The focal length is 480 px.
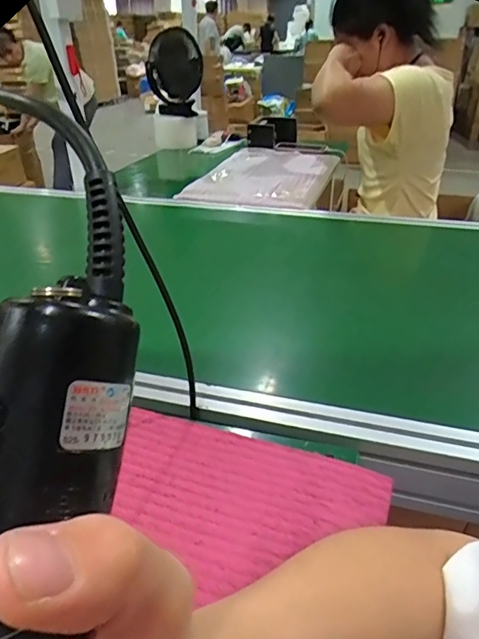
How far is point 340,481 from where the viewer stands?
40.2cm

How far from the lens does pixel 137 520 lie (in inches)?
14.55

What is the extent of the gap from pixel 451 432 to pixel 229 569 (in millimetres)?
251

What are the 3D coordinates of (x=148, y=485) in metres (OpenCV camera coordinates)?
(-0.076, 0.138, 0.397)

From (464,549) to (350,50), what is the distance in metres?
1.16

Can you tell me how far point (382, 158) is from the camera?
1.16 metres

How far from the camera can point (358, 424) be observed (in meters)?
0.47

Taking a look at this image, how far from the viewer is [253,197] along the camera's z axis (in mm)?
1091

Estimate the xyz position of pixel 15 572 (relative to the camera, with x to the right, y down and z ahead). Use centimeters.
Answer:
(-4.1, 4.6, 8.7)

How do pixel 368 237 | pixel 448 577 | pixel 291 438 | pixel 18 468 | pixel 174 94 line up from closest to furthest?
1. pixel 18 468
2. pixel 448 577
3. pixel 291 438
4. pixel 368 237
5. pixel 174 94

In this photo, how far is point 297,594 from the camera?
0.725ft

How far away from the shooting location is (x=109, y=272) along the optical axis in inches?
5.31

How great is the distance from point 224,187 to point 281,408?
792mm

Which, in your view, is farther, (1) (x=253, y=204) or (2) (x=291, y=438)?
(1) (x=253, y=204)

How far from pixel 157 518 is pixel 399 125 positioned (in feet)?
3.22

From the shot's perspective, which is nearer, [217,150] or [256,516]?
[256,516]

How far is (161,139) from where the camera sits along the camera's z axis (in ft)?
5.29

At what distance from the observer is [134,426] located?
1.502ft

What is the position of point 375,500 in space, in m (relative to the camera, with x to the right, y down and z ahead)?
(0.111, 0.148, 0.391)

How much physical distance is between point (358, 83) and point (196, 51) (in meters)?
0.73

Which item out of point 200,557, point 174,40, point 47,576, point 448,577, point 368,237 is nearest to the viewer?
point 47,576

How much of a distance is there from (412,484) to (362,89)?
2.779ft

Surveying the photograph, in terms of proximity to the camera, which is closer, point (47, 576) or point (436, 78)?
point (47, 576)
